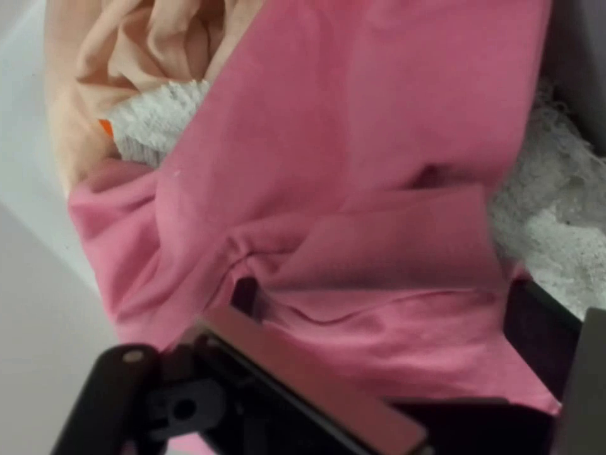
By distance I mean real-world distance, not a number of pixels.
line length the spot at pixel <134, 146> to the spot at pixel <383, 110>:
0.104 m
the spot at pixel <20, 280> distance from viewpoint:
0.279 m
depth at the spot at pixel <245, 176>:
0.163 m
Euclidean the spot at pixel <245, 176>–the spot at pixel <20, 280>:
0.197 m
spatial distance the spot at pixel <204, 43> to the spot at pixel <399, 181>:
0.093 m
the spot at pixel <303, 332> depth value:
0.153 m
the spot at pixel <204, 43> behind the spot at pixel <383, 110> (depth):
0.024 m
